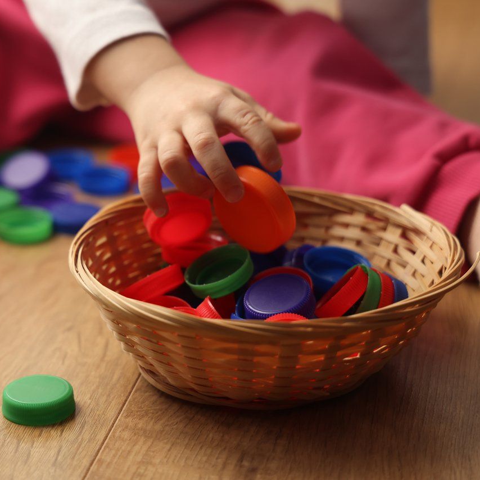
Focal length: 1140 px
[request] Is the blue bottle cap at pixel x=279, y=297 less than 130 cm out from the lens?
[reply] Yes
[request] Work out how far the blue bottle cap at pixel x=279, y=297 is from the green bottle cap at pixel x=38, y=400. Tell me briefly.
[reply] Roughly 14.1 cm in a straight line.
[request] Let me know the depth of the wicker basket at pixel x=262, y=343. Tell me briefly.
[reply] The depth is 54.9 cm.
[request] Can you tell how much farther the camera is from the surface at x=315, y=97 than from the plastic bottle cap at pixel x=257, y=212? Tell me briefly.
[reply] About 22.0 cm further away.
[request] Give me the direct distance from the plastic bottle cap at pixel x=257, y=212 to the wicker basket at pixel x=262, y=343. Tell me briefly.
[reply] 11.6 cm
